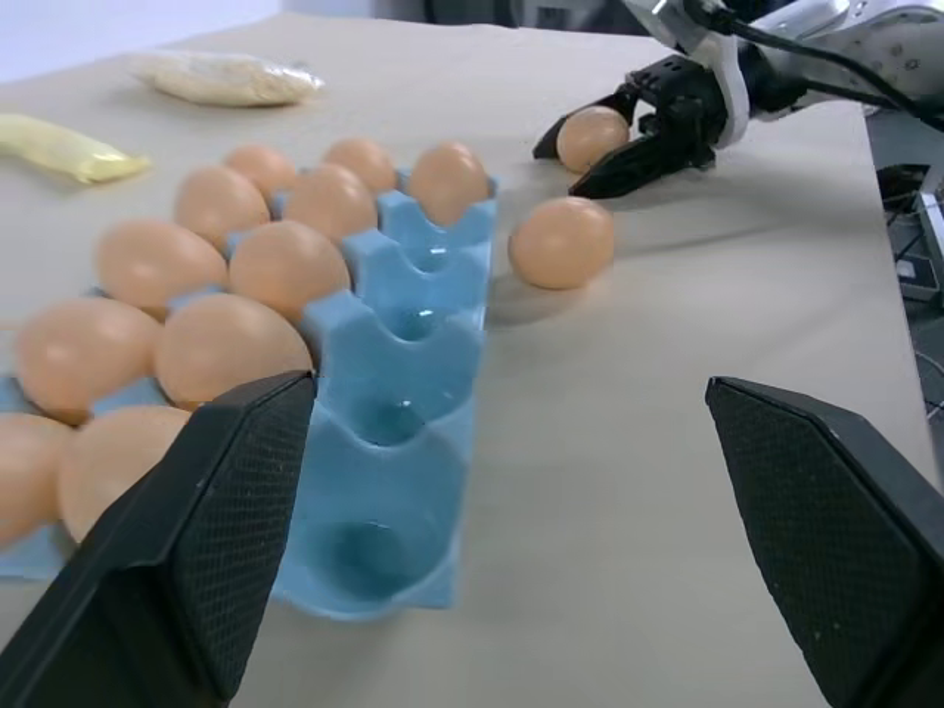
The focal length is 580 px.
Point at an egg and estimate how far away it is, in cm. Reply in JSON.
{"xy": [562, 247], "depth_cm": 26.2}
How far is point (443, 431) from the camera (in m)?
0.160
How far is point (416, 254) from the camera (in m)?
0.264
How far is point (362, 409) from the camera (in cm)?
19.1
